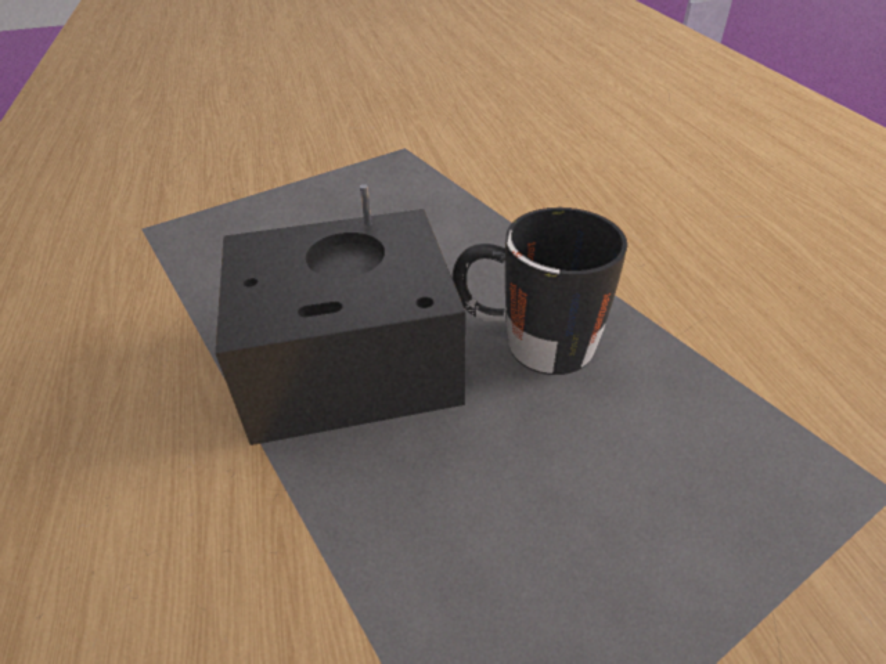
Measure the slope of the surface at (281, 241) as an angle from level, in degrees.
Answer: 0
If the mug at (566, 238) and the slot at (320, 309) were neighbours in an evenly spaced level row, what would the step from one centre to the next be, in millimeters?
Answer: 151
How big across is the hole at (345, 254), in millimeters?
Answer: 49
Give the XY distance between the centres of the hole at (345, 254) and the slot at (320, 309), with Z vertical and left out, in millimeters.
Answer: 53
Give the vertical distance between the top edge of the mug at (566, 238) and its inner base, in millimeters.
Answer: 86
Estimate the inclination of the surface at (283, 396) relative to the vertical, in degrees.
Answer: 0
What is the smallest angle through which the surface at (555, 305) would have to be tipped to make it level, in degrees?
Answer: 88
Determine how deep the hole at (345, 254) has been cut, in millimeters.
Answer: 8
